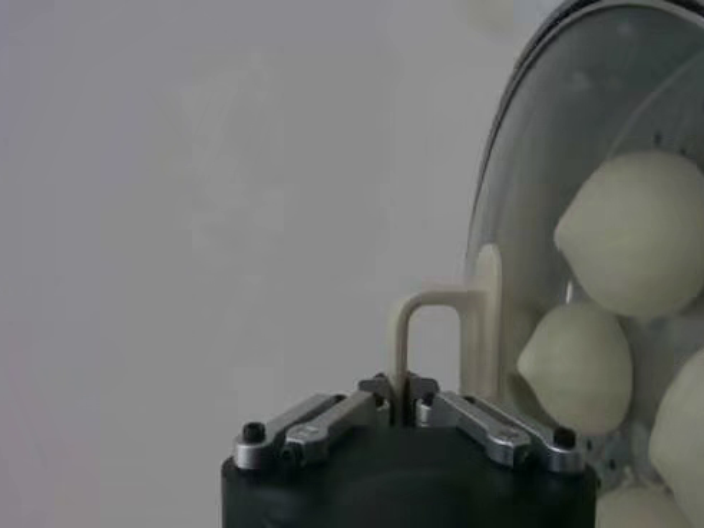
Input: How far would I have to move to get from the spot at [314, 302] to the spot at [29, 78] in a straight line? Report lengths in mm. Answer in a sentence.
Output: My estimate is 388 mm.
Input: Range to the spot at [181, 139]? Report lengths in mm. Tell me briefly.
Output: 526 mm or so.
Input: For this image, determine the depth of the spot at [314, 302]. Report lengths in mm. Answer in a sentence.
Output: I'd say 533 mm.
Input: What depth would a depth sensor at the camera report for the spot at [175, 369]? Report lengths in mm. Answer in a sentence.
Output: It's roughly 528 mm from the lens.
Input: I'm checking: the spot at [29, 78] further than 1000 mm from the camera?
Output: nope
